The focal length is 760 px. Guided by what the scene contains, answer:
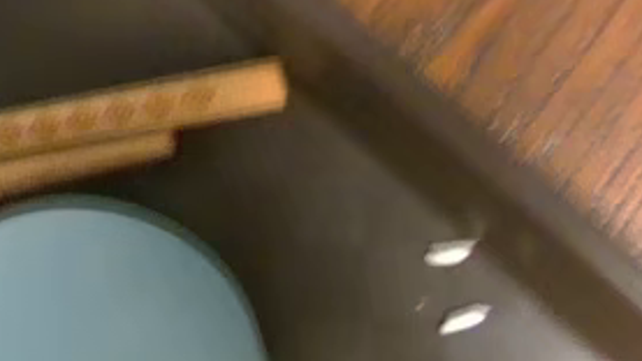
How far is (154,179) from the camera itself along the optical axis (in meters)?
0.133

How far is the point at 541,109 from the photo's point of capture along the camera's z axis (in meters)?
0.126

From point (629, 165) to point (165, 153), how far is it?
7.8cm

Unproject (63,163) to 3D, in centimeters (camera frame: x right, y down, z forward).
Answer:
(-4.6, -0.3, 13.2)

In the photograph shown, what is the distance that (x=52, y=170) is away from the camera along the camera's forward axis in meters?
0.133

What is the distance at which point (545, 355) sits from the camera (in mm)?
124

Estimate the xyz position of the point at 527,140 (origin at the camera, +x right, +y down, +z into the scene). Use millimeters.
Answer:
(34, -7, 126)

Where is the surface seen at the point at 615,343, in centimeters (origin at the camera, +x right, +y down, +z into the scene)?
(4.7, 2.6, 12.2)

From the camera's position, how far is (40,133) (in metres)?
0.131

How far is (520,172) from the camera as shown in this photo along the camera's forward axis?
125 mm

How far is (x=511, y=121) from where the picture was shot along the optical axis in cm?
12.6

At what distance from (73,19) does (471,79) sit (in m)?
0.072

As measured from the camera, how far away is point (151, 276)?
0.120 metres

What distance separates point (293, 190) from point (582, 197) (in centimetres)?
4.8

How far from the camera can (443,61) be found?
12.8 centimetres

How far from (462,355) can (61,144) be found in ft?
0.257

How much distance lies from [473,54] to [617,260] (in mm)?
41
